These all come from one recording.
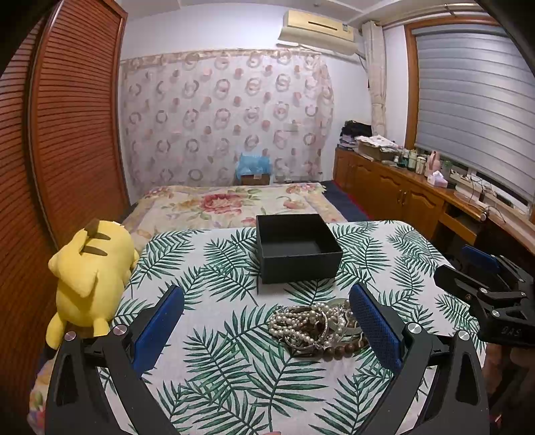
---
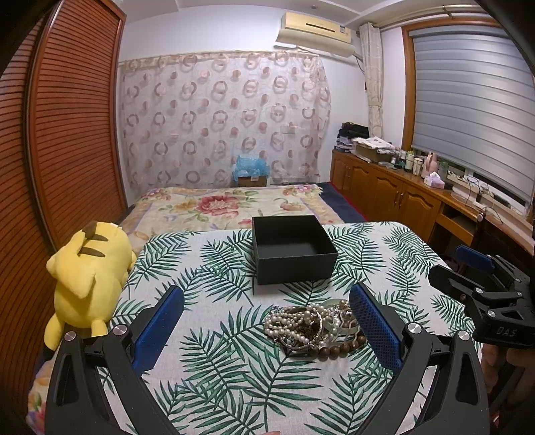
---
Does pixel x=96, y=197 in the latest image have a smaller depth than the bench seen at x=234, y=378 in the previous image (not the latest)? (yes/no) No
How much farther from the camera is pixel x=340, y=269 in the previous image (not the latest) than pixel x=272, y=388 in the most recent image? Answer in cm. 17.5 cm
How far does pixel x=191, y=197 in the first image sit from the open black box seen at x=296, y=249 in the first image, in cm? 109.5 cm
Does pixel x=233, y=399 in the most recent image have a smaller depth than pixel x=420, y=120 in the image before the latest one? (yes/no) Yes
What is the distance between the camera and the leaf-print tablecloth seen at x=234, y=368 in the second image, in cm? 20.0 cm
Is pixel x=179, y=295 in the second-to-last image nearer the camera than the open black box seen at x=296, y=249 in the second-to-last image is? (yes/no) Yes
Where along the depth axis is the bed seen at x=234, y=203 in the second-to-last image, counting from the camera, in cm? 126.8 cm
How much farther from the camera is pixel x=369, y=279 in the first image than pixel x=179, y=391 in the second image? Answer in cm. 16.5 cm
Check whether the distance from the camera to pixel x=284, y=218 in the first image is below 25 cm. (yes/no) No
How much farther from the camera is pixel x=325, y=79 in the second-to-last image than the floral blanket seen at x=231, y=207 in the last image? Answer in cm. 53.3 cm
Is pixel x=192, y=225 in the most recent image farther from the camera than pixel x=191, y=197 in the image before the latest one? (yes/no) No
